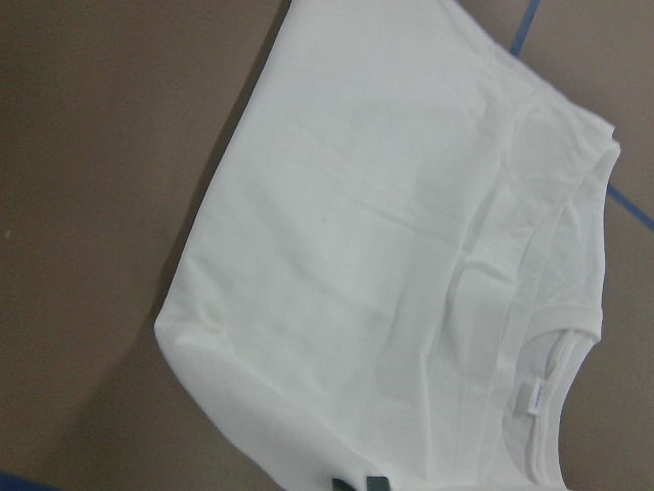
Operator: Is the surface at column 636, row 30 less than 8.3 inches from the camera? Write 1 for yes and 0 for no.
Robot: 0
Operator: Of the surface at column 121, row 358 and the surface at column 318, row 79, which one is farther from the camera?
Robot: The surface at column 318, row 79 is the more distant one.
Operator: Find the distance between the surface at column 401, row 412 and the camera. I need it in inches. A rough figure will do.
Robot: Its depth is about 14 inches.
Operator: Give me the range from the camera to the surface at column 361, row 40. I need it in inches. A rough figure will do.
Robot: I'd say 14 inches.
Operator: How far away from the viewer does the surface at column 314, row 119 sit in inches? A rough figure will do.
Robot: Maybe 13 inches.
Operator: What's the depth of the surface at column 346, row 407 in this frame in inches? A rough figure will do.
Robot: 13 inches, roughly.
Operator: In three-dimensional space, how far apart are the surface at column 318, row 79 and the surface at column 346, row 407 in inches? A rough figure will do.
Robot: They're about 9 inches apart.
